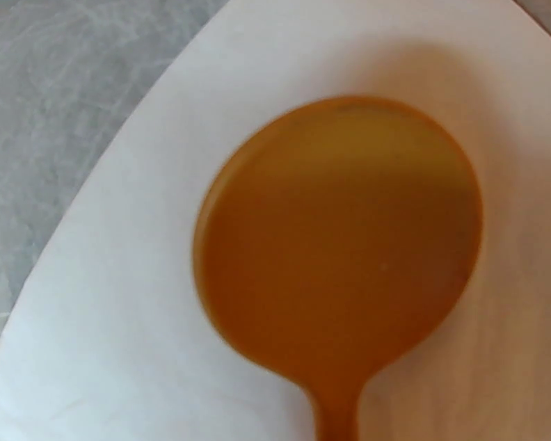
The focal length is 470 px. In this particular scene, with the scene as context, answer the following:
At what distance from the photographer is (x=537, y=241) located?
0.238ft

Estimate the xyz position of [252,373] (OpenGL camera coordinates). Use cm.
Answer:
(-0.5, -3.0, -8.9)

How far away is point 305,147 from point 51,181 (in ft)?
0.208

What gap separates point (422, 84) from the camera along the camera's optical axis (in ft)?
0.249

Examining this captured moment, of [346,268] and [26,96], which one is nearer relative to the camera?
[346,268]

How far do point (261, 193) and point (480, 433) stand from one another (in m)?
0.061

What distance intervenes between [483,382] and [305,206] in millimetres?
46

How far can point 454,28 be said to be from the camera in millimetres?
73

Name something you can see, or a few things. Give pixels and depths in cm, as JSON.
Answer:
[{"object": "spoon", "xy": [335, 236], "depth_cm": 7.3}]

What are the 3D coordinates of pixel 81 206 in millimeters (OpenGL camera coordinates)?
(-43, 4, -97)

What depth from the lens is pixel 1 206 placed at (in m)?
0.106

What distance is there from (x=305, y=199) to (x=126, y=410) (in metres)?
0.066

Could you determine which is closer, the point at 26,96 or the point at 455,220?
the point at 455,220

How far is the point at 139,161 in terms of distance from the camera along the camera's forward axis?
0.302 ft

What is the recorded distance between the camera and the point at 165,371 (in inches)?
3.71

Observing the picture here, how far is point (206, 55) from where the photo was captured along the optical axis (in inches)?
3.41

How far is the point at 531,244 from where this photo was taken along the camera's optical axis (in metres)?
0.073
